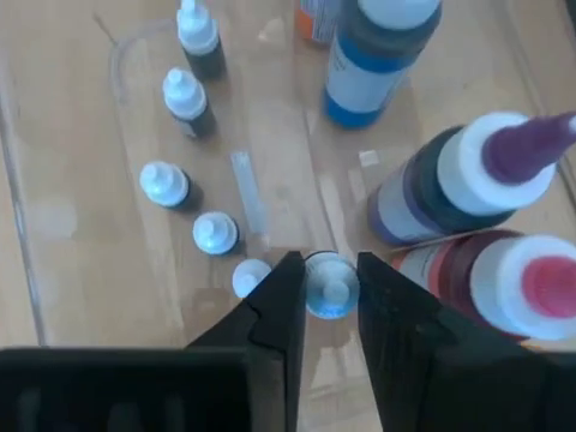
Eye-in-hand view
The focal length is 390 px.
At which pixel can you see a tiny white-capped bottle, and how far away, in centimetres? (329, 288), 10 centimetres
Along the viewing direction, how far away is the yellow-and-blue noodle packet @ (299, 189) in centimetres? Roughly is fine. There isn't a yellow-and-blue noodle packet in this view.
